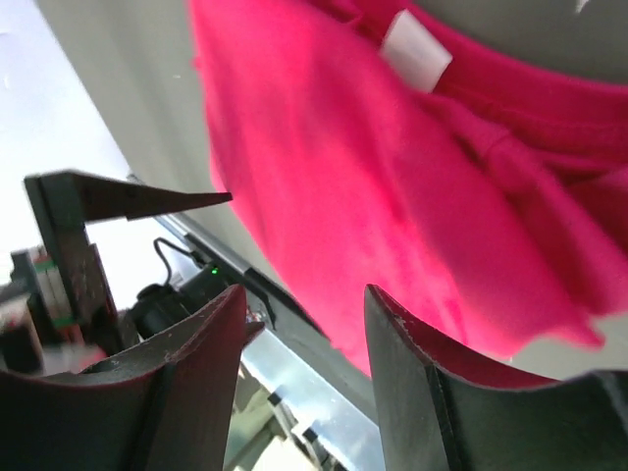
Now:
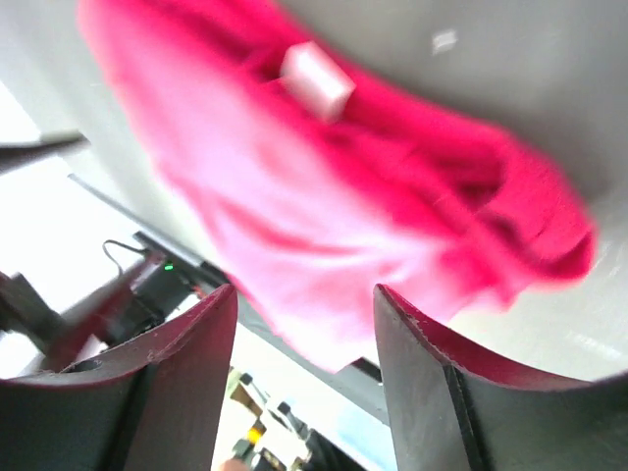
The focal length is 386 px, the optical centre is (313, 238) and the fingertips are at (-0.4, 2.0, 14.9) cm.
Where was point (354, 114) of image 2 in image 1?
[451, 90]
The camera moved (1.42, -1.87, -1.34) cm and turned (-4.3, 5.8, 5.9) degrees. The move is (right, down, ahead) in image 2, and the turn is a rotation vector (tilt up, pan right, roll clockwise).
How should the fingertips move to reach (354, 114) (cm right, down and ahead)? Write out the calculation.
In image 1: (451, 90)
Lens distortion: small
Without the rotation = (451, 90) rotated by (4.3, -5.8, -5.9) degrees = (395, 49)
Parallax in y = 49 - 114 = -65 px
Pixels from centre = 49 - 238 = -189 px
Depth = (focal length * move down - pixels from centre * move ahead) / parallax = (386 * (-1.87) - (-189) * (-1.34)) / (-65) = (-721.82 - 253.26) / (-65) = -975.08 / (-65) = 15.0 cm
Right of the camera = (x - centre x) * depth / focal length = (354 - 313) * 15.0 / 386 = 1.6 cm
Down from the camera = (y - centre y) * depth / focal length = (114 - 238) * 15.0 / 386 = -4.8 cm
From the fingertips = (right, down, depth) - fingertips = (1.6, -4.8, 15.0) - (-0.4, 2.0, 14.9) = (2.0, -6.8, 0.1) cm
Between the fingers? no
